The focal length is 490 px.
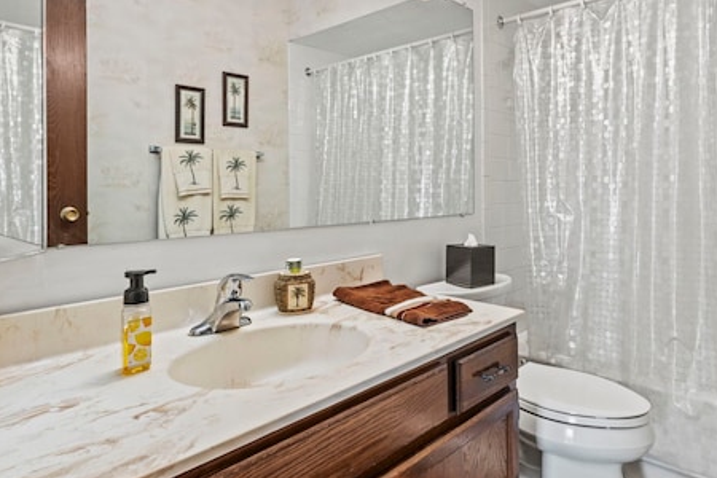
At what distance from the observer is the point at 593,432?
1.44 metres

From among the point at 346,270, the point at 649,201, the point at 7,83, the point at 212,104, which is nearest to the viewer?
the point at 7,83

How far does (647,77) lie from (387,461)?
1628mm

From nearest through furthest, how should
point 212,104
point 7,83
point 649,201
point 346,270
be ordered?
point 7,83
point 212,104
point 346,270
point 649,201

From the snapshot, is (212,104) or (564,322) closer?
(212,104)

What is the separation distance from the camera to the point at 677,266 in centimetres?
168

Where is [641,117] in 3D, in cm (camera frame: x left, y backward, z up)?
(-106, -171, 46)

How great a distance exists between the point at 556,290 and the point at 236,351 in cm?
142

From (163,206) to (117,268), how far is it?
162 millimetres

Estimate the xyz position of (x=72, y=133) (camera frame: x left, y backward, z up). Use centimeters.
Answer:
(57, -103, 22)

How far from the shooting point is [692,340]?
1.66 metres

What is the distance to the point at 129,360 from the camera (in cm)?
87

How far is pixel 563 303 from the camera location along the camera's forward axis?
6.48ft

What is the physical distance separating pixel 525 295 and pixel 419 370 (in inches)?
51.9

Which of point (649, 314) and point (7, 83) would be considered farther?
point (649, 314)

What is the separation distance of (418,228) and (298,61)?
0.71 metres

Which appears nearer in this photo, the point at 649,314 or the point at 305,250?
the point at 305,250

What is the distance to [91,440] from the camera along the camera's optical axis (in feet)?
2.13

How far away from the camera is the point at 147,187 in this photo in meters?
1.12

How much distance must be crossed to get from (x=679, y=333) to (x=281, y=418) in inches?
63.2

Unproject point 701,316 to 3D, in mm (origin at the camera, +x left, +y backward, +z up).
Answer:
(-1211, -1631, -273)

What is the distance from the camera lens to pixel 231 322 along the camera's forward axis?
1.11 metres

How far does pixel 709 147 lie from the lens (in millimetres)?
1559
